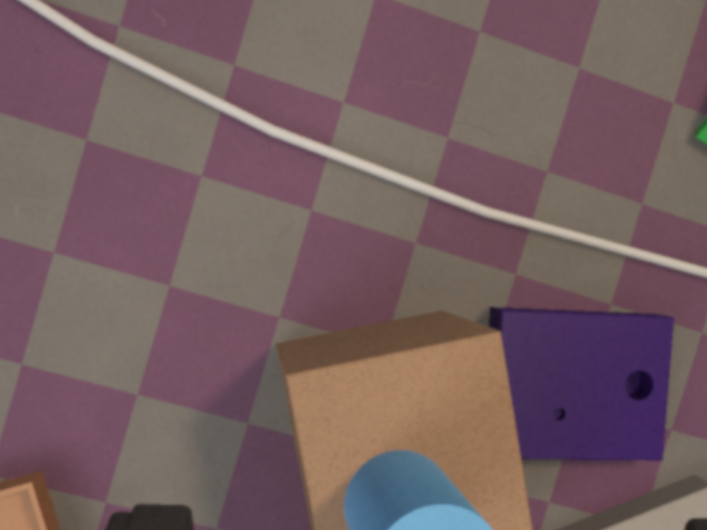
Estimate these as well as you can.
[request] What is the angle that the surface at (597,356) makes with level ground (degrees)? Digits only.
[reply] 0
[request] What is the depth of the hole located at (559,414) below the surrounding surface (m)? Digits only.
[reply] 0.003
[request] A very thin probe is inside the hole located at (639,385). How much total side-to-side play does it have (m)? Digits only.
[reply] 0.010
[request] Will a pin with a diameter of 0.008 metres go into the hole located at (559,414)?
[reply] No
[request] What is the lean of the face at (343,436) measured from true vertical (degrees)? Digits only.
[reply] 90
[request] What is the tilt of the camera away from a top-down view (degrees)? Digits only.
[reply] 8
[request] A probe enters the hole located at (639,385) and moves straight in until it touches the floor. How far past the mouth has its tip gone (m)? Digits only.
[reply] 0.009
